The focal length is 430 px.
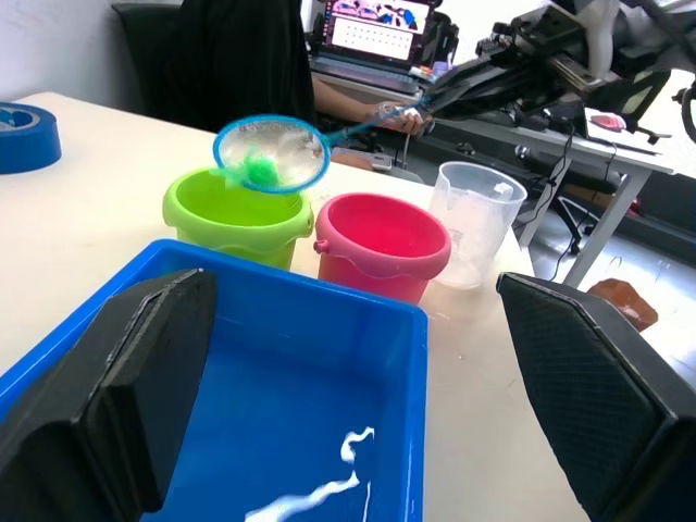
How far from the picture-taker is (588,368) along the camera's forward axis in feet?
0.23

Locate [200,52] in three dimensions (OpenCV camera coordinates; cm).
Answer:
(-31.4, -45.0, 91.8)

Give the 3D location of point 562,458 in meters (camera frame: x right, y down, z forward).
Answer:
(0.039, 0.036, 0.076)

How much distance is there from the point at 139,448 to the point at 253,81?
981 millimetres

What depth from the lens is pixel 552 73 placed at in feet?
0.98

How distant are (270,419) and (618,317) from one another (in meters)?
0.24

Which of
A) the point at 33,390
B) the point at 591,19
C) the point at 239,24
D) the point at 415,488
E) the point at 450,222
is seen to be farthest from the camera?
the point at 239,24

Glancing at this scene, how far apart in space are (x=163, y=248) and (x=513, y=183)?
11.94 inches

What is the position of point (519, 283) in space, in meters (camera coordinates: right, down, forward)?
(0.038, 0.005, 0.092)

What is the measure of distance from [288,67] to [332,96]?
21.1 cm

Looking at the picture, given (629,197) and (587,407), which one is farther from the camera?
(629,197)

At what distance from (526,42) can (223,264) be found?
26.2 centimetres

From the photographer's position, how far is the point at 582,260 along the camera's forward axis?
3.891 feet

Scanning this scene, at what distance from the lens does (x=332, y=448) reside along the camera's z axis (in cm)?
26.3

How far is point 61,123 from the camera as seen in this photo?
660 millimetres

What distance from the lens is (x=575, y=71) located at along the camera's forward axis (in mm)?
289

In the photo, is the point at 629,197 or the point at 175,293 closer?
the point at 175,293

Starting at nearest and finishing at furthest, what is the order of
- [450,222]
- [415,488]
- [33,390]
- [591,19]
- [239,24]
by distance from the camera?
[33,390] → [415,488] → [591,19] → [450,222] → [239,24]

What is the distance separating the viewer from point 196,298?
0.281 ft

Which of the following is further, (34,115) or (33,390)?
(34,115)

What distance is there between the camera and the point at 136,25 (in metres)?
0.88

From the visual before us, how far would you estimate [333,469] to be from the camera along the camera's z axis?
0.25m

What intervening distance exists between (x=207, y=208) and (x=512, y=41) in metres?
0.27
